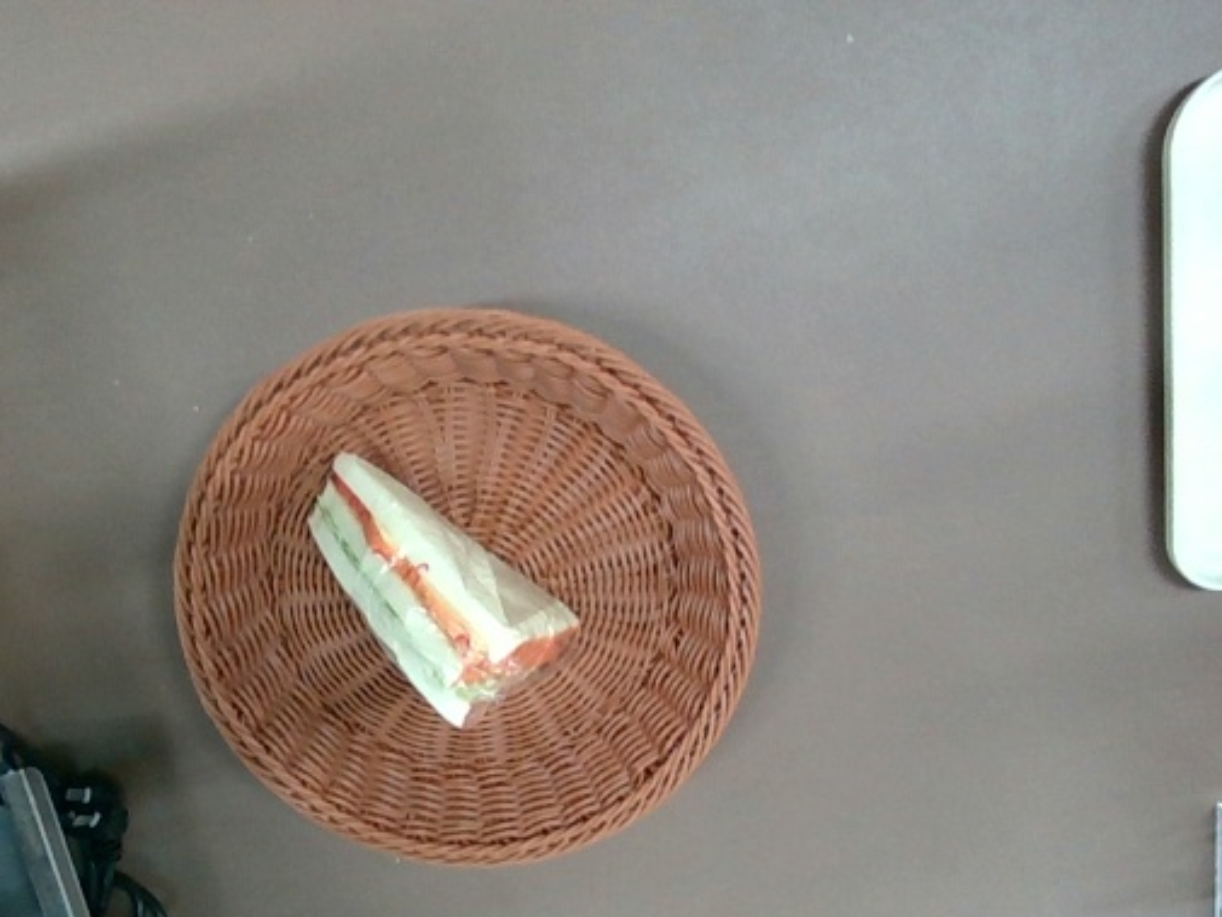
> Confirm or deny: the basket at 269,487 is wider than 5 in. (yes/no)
Yes.
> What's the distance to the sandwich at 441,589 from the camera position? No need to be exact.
17 in.
